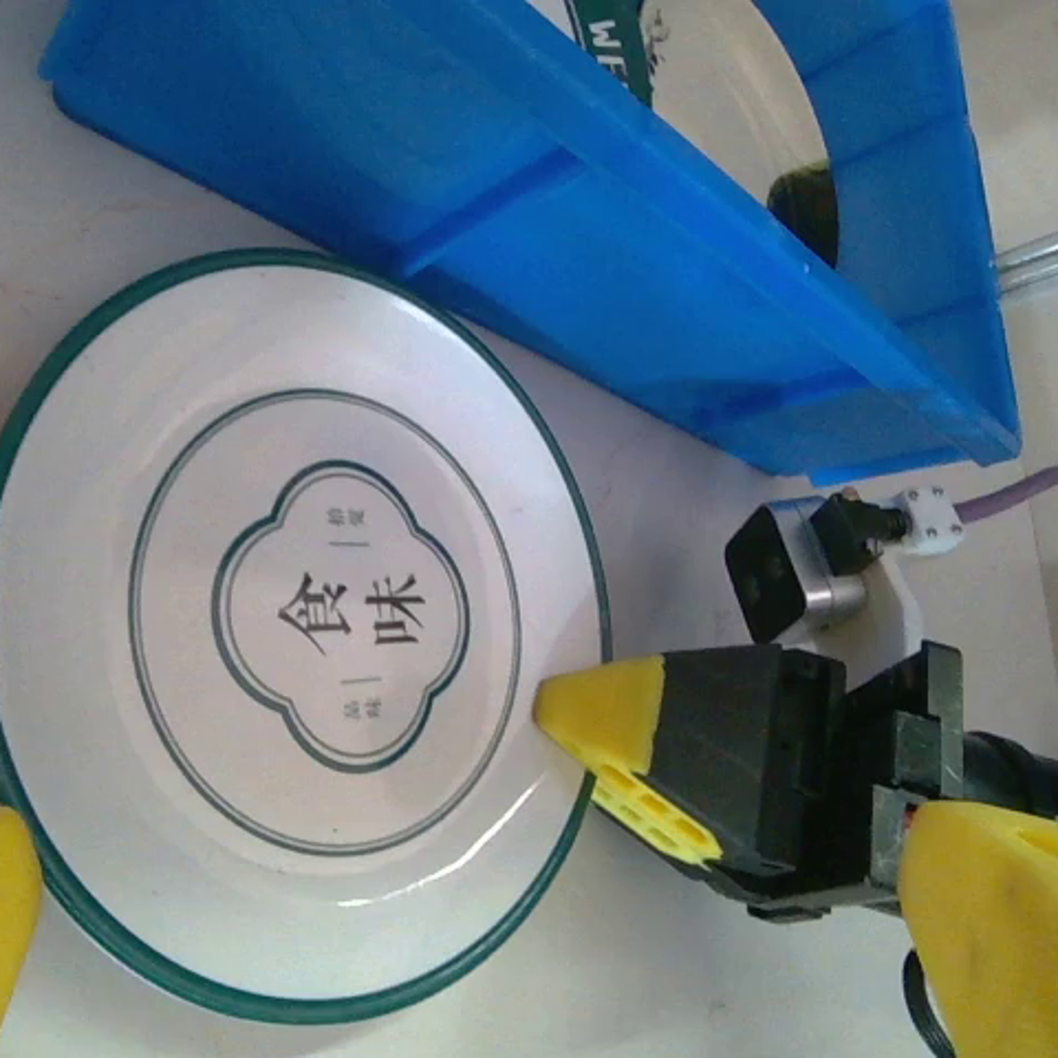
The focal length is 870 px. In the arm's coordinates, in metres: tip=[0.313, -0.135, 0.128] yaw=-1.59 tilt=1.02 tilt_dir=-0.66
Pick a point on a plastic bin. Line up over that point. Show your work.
Plastic bin: at (408, 155)
Spot straight below the gripper: (99, 831)
Error right in the image ≈ 0.036 m
Error up in the image ≈ 0.148 m
Image right, in the arm's axes = (cos(yaw), sin(yaw)) = (cos(-1.59), sin(-1.59)) = (-0.019, -1.000)
Image up, in the arm's axes = (-sin(yaw), cos(yaw)) = (1.000, -0.019)
Move = error right * image right + error up * image up = 0.036 * (-0.019, -1.000) + 0.148 * (1.000, -0.019) = (0.147, -0.039) m
Goal = tip + move = (0.313, -0.135) + (0.147, -0.039) = (0.460, -0.174) m
Length of the move = sqrt(0.147^2 + (-0.039)^2) = 0.152 m
Lined up before moving (within 0.02 m)? 0.152 >= 0.02, so no
